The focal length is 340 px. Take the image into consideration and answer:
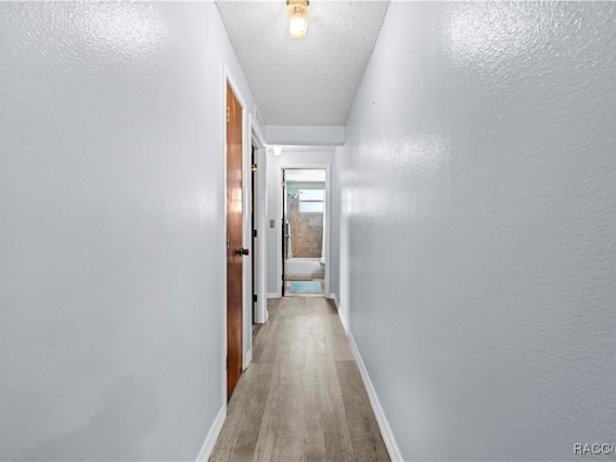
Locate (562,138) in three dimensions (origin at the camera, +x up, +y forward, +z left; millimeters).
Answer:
(165, 601, -454)

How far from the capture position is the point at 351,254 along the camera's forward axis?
11.4 ft

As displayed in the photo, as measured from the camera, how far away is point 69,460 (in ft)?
2.39

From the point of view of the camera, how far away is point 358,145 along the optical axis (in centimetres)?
301

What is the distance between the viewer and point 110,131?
0.87 metres

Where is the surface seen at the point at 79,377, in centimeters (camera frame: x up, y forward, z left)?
(-33, 76, 51)

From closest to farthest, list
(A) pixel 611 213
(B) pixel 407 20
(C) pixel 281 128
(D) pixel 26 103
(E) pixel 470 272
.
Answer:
(A) pixel 611 213
(D) pixel 26 103
(E) pixel 470 272
(B) pixel 407 20
(C) pixel 281 128

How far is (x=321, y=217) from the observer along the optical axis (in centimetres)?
881

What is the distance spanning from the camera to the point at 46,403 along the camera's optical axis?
2.19 feet

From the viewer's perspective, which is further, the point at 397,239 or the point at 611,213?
the point at 397,239

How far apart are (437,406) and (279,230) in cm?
430

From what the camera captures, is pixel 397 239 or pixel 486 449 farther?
pixel 397 239

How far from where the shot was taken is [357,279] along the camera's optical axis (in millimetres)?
3079

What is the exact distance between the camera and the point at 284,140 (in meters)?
4.13

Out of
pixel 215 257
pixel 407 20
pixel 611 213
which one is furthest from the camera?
pixel 215 257

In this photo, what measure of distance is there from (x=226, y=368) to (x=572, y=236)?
2.08 m

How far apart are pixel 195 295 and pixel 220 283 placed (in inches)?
18.0

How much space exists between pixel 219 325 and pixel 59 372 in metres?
1.35

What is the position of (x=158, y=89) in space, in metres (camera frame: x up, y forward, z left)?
(0.49, 1.17, 0.52)

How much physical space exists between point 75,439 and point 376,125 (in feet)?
6.76

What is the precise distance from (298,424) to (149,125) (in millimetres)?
1867

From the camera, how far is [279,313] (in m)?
4.53

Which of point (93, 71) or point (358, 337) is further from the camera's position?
point (358, 337)
